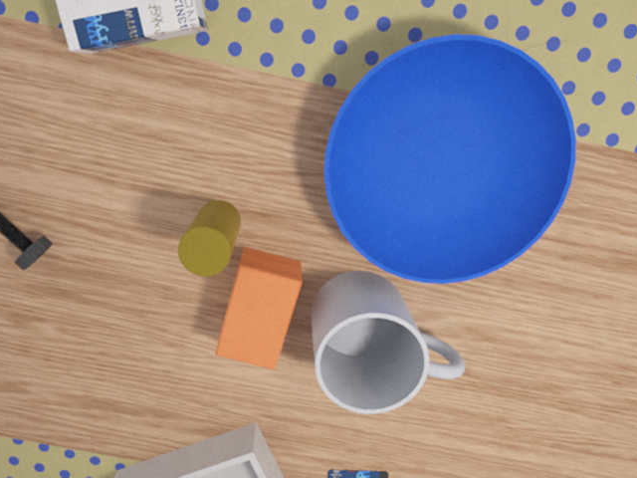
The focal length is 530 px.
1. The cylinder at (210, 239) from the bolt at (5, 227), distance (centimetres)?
approx. 17.0 cm
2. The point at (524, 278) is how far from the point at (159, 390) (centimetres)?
approx. 31.1 cm
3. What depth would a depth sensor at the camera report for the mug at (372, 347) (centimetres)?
approx. 43.1 cm
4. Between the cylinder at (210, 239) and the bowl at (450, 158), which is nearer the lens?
the cylinder
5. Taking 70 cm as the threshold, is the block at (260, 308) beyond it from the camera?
no
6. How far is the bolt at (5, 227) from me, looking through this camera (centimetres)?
approx. 37.2 cm
